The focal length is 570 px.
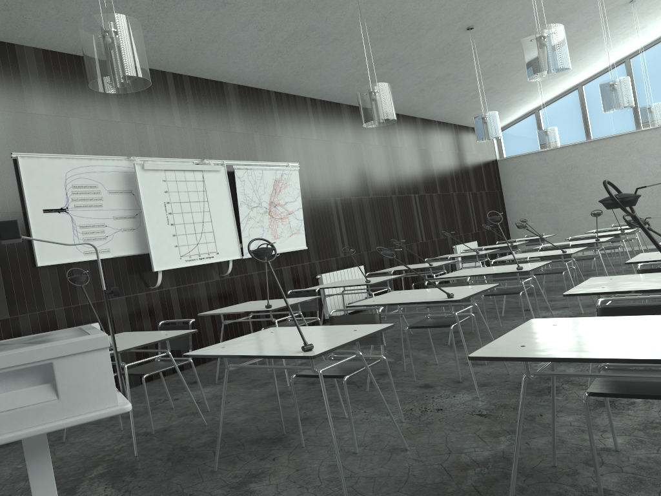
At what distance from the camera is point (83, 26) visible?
3351 mm

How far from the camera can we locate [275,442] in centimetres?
341

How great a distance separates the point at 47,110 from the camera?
17.2 feet

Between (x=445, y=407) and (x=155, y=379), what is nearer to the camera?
(x=445, y=407)

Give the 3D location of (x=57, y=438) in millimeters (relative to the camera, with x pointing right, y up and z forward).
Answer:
(-1979, -1384, 4154)

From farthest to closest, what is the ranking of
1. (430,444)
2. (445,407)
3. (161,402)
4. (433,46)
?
(433,46), (161,402), (445,407), (430,444)

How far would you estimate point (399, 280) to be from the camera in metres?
9.66

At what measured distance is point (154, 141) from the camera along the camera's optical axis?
6.11 m

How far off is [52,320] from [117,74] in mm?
2633

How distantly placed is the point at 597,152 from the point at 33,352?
42.9 feet

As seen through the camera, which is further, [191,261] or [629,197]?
[191,261]

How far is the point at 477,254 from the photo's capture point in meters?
8.10

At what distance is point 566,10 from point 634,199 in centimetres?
853

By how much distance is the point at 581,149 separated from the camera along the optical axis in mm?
12881

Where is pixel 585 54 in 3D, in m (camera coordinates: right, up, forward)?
(5.01, 3.80, 11.25)

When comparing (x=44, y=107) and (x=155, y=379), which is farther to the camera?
(x=155, y=379)

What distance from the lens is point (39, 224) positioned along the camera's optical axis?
4.97 m

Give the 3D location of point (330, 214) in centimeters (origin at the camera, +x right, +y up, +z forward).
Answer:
(0, 49, 838)

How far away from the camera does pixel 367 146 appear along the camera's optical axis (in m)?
9.45

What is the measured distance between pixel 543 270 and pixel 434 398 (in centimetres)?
373

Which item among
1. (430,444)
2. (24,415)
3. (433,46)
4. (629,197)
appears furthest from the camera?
(433,46)

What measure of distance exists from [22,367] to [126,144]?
4.36 metres

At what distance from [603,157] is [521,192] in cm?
195
